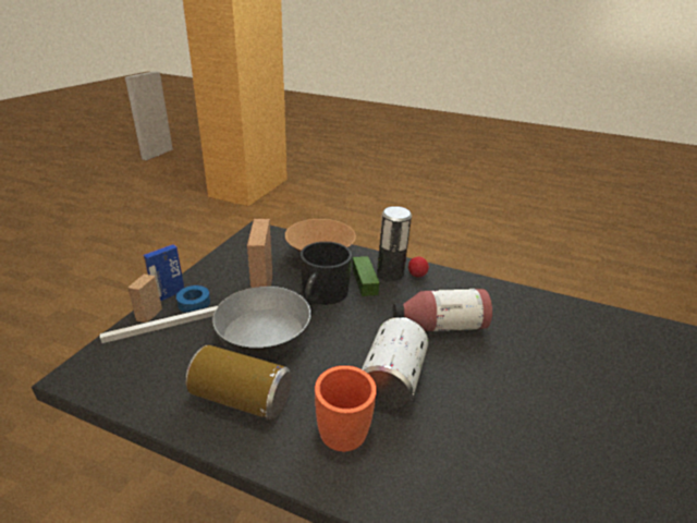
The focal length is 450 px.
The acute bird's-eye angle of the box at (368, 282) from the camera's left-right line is 79 degrees.
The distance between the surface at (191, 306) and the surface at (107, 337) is 5.1 inches.
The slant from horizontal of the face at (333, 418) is 89 degrees.
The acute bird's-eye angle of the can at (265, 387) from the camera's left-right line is 19 degrees.
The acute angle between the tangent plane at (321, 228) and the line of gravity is 41 degrees.
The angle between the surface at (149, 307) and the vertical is 1 degree.
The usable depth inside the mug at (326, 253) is 2.8 inches.
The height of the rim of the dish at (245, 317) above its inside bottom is 1.5 inches.
